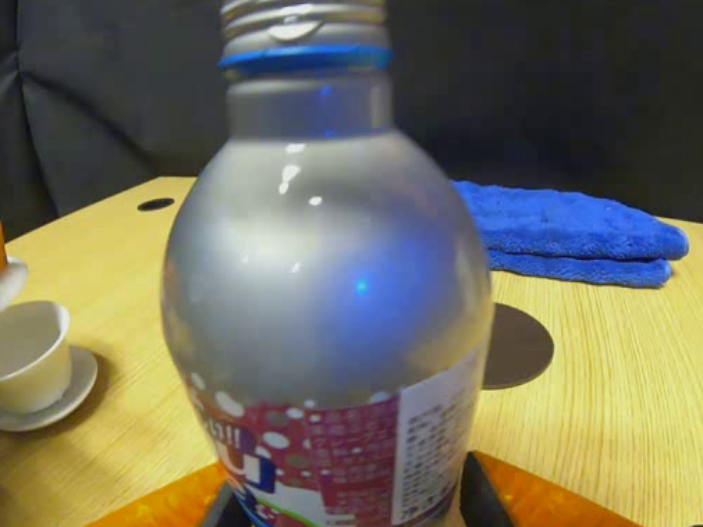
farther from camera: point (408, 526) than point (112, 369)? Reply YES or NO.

NO

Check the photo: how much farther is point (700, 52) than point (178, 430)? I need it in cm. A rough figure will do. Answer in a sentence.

The distance from the camera to point (700, 52) minus the distance to point (178, 430) comes out to 10 cm.

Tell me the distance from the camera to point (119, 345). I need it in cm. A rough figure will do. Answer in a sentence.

The range from the camera to point (119, 345) is 34 cm.

